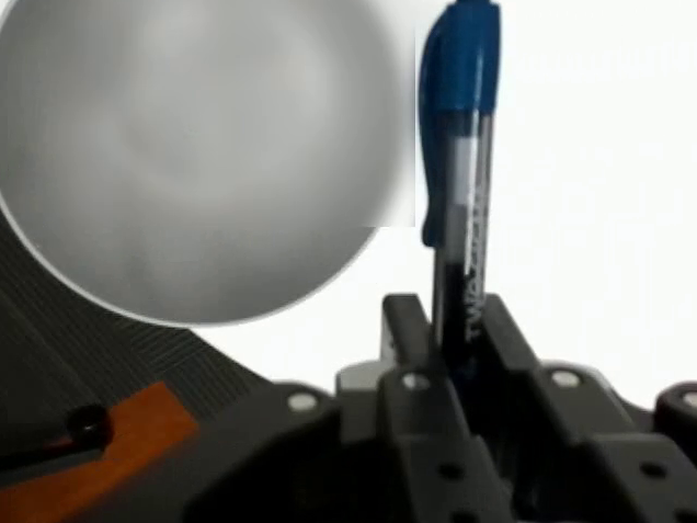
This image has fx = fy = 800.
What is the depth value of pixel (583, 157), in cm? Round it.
40 centimeters
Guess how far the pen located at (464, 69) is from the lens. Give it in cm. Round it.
14 centimeters
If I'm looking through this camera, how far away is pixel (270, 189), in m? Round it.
0.39 meters
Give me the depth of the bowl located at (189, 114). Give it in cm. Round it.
38 centimeters
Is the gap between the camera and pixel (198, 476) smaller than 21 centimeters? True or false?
true
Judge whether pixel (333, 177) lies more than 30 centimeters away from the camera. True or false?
true
